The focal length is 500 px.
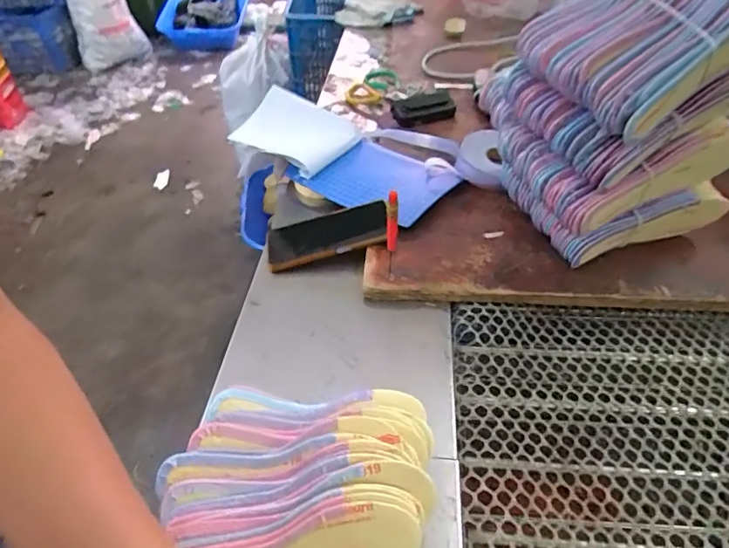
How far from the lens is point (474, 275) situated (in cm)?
57.4

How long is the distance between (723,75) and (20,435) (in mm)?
586

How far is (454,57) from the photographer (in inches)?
41.63

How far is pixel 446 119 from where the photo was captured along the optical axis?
2.744 feet

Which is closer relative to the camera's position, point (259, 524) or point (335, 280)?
point (259, 524)

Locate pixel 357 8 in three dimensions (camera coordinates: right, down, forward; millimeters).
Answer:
(-18, -715, 1353)

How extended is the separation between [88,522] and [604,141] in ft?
1.630

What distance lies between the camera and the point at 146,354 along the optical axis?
1.530m

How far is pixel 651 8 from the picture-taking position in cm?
46.1

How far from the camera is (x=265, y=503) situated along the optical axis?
0.373 meters

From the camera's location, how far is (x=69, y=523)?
234 mm

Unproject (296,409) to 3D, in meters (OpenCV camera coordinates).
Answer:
(-0.062, 0.123, 0.456)

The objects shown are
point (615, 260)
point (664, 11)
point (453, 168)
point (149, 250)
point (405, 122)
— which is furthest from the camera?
point (149, 250)

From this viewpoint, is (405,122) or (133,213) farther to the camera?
(133,213)

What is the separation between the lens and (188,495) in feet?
1.253

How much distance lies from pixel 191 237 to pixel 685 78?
1752mm

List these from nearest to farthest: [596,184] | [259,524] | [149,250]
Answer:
[259,524]
[596,184]
[149,250]

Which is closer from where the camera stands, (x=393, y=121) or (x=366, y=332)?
(x=366, y=332)

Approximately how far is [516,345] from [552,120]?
24.4cm

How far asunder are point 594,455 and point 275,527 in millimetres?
289

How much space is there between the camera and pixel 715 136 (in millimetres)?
516

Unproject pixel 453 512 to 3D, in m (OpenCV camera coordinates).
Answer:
(0.070, 0.189, 0.398)

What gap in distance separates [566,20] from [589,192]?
0.179 m
